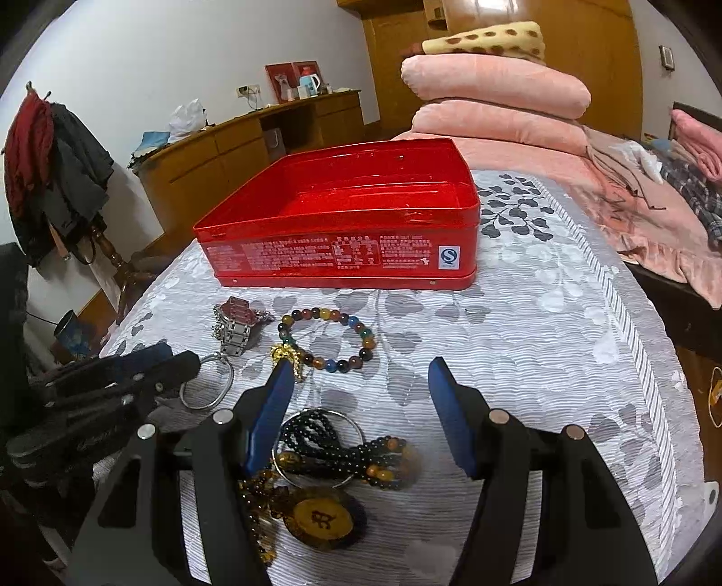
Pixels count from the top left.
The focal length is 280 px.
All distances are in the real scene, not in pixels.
I'm wondering how far point column 458, row 185 is from point column 326, row 422. Reply in plain English. -> Straight line: 31.0 centimeters.
Is the gap between the camera and point column 458, row 185 smaller than 70 centimeters? Return a boolean. -> true
What's the camera's distance to point column 284, row 249? Reply in plain English. -> It's about 20.8 centimeters away.
Camera distance of point column 326, row 422? Reply in plain English. -> Estimated at 13.9 centimeters.
Find the distance between point column 284, row 249 and point column 360, row 278. Reply in plain English. -> Looks like 6.4 centimeters.
